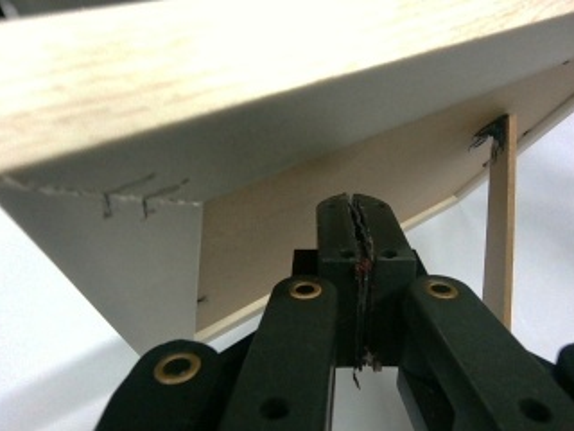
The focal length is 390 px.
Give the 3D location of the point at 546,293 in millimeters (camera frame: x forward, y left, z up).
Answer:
(250, -175, -53)

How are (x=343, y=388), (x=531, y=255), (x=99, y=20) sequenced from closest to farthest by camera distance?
(x=99, y=20) → (x=343, y=388) → (x=531, y=255)

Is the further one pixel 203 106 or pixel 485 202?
pixel 485 202

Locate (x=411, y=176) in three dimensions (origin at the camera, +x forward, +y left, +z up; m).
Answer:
(0.173, -0.057, 0.018)

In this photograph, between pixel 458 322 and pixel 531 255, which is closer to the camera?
pixel 458 322

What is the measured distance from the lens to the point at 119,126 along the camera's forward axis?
0.153 ft

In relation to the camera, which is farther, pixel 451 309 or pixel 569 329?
pixel 569 329

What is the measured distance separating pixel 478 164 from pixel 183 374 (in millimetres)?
224

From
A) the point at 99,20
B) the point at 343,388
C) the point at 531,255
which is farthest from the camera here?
the point at 531,255

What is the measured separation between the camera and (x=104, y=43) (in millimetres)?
49

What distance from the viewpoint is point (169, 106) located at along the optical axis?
49 mm

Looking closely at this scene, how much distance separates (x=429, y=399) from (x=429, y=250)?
0.220 metres

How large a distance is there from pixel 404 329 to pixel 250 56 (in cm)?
5.9

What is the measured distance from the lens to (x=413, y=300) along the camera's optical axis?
7.0 cm

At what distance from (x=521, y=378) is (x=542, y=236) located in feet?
0.944

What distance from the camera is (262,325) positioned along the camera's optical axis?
0.064 metres

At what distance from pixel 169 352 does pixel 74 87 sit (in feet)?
0.132

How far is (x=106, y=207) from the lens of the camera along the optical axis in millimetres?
56

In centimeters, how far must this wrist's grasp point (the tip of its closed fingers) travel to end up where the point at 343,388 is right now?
12.8

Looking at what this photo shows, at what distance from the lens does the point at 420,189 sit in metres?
0.207

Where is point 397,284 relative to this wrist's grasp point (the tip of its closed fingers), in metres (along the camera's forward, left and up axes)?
(-0.034, -0.005, -0.007)

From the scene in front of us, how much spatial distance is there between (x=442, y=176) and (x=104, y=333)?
20.8cm

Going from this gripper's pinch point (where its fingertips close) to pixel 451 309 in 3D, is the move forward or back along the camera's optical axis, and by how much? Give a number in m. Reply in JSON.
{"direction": "back", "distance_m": 0.047}

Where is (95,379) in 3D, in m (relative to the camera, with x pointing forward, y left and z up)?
(0.209, 0.099, -0.086)

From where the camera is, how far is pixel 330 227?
0.091 m

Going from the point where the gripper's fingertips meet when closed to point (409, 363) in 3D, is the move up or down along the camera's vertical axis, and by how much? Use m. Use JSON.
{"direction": "down", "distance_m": 0.022}

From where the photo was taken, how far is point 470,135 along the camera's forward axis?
0.164m
